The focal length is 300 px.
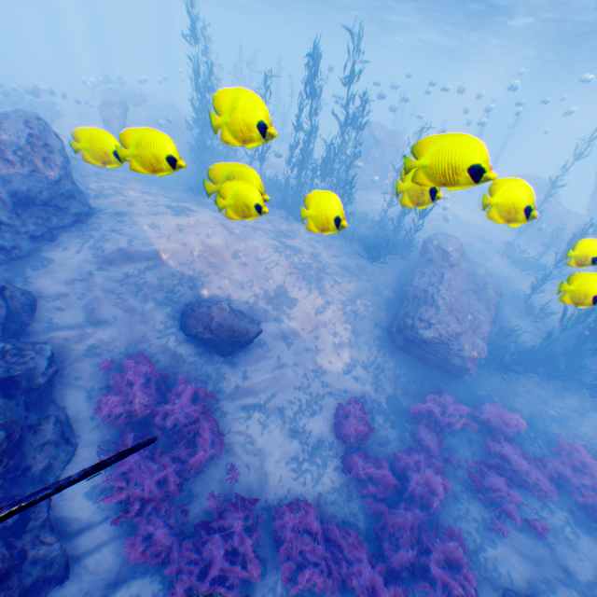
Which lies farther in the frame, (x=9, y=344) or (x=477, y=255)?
(x=477, y=255)

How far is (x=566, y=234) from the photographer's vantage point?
1997 centimetres

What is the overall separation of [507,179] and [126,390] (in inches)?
343

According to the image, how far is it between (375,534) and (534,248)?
881 inches

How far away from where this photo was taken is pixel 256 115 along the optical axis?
9.48ft

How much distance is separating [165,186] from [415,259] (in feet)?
44.0

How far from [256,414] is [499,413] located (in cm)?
771

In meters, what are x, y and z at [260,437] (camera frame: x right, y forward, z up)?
(-1.03, 8.15, -3.78)

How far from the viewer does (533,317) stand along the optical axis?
13484 mm

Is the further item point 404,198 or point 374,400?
point 374,400

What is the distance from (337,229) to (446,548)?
7625 millimetres

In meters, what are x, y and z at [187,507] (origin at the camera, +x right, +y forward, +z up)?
(-2.48, 6.68, -4.69)

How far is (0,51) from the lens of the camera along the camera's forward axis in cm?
4866

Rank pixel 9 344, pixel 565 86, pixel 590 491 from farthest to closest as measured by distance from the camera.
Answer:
pixel 565 86 → pixel 590 491 → pixel 9 344

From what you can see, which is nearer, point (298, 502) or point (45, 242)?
point (298, 502)

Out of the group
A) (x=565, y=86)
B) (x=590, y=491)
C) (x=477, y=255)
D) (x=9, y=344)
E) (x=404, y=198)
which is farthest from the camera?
(x=565, y=86)

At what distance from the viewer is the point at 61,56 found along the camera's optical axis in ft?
208

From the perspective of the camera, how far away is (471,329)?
11836 millimetres

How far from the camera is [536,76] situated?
126 ft

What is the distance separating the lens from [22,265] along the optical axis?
8.34m

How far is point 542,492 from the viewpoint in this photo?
26.7ft

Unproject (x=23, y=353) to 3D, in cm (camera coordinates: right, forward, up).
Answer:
(-593, 645, -118)

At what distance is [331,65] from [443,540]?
2729 cm
